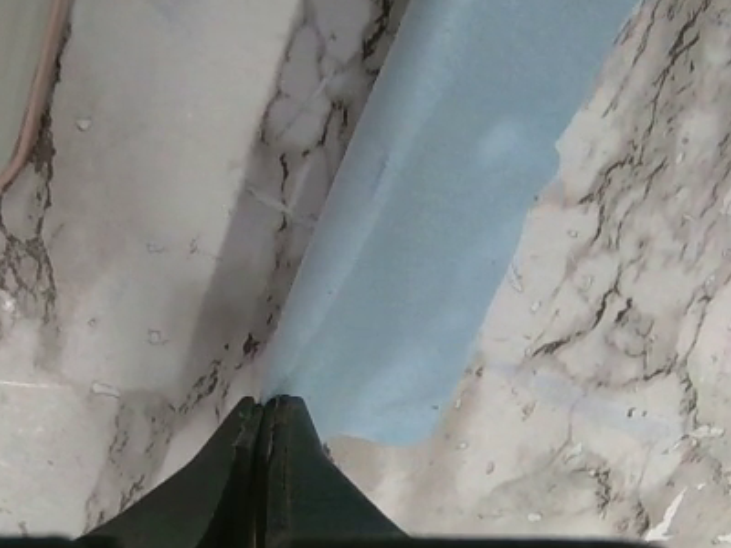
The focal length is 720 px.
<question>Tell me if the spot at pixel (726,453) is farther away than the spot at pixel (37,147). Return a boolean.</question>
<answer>True</answer>
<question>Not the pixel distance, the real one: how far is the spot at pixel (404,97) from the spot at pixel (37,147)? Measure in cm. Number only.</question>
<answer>7</answer>
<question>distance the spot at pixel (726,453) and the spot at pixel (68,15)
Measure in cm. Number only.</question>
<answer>21</answer>
